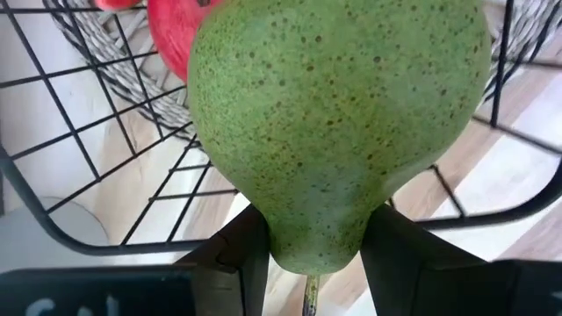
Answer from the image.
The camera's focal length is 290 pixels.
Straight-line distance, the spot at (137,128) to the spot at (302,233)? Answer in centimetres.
21.9 centimetres
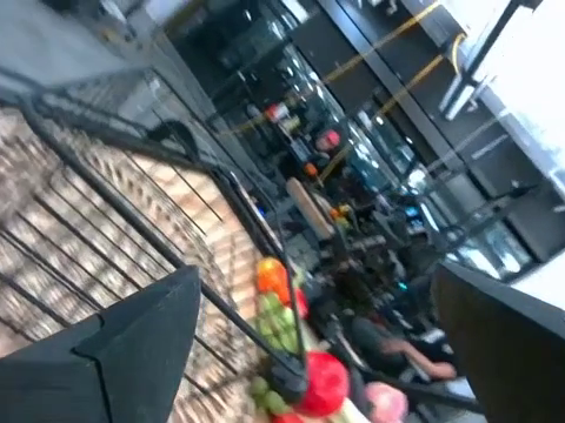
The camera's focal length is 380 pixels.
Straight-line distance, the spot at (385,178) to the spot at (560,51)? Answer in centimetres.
195.7 centimetres
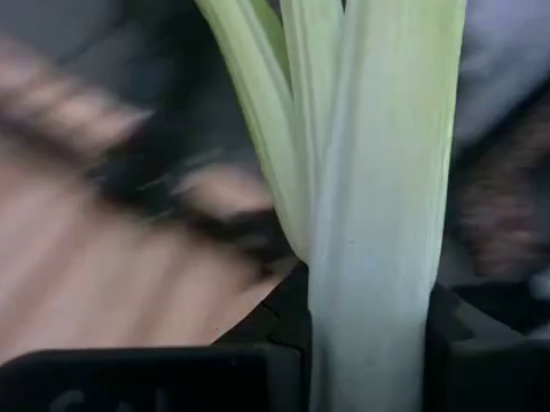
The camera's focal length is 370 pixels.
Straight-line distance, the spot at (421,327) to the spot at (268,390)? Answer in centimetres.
4.2 centimetres
